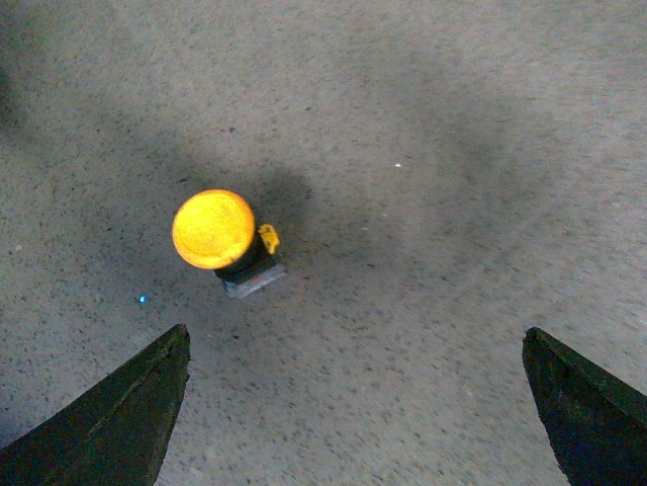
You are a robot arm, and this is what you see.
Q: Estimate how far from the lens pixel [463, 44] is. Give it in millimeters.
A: 288 mm.
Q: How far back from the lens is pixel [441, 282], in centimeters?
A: 23.5 cm.
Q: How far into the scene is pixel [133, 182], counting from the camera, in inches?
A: 11.0 in.
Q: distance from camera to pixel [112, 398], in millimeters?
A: 71 mm.
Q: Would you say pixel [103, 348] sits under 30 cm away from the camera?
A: Yes.
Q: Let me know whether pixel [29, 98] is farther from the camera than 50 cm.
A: No.
